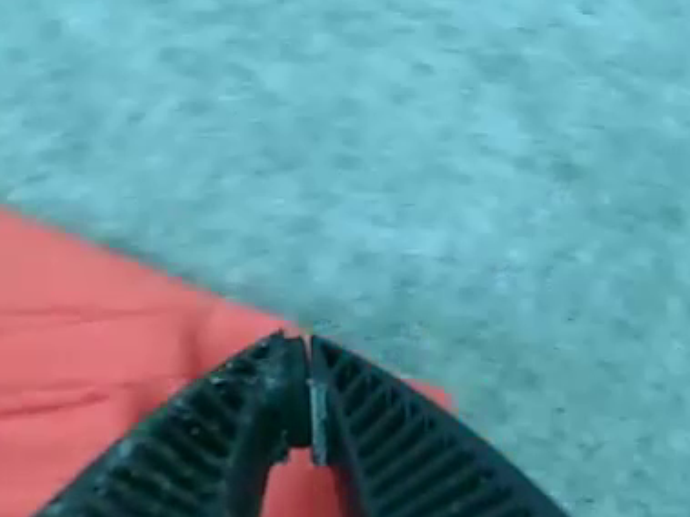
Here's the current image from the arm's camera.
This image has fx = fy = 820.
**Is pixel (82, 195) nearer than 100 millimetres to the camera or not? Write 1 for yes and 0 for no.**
0

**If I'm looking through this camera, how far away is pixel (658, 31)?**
Pixel (658, 31) sits about 224 millimetres away.

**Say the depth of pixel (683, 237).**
Depth: 220 millimetres.

